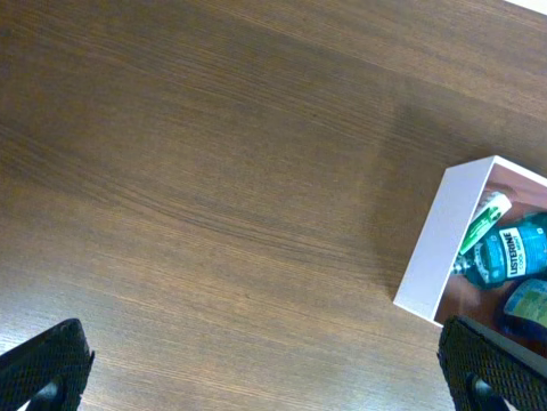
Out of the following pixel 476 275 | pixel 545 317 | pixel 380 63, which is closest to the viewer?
pixel 545 317

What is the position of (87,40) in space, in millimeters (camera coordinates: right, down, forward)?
(-235, -208, 461)

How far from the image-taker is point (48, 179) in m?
0.445

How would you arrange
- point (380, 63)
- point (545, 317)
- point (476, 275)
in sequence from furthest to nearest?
1. point (380, 63)
2. point (476, 275)
3. point (545, 317)

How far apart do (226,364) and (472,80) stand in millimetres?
494

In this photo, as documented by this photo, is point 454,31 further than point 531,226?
Yes

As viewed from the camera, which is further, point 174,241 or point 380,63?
point 380,63

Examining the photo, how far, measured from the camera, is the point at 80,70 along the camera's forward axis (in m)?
0.458

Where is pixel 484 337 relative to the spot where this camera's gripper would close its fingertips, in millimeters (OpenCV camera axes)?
(47, -6, -17)

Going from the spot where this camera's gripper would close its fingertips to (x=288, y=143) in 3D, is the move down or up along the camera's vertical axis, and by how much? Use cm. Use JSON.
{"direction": "up", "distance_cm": 11.3}

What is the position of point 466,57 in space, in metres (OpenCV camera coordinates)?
(0.264, -0.202, 0.505)

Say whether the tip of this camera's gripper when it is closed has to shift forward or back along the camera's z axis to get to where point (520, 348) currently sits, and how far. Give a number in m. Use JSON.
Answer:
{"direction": "back", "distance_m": 0.021}

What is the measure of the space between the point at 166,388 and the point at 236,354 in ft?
0.301

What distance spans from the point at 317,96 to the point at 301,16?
110 mm

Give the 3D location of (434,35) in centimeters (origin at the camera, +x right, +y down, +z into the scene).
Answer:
(22.0, -23.1, 50.3)

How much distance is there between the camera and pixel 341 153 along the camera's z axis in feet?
1.574

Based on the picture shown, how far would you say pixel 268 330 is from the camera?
0.455 metres

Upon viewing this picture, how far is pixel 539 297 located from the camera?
16.99 inches

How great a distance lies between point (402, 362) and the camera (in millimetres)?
467

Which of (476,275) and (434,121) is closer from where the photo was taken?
(476,275)

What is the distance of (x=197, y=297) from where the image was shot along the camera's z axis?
45.1cm

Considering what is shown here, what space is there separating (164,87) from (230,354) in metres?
0.342

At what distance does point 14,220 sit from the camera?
43.8cm

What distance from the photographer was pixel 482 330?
0.268 feet

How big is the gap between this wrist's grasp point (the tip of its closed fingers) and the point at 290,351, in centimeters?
39.0

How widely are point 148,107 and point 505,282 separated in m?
0.497

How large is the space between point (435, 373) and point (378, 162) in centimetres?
27.9
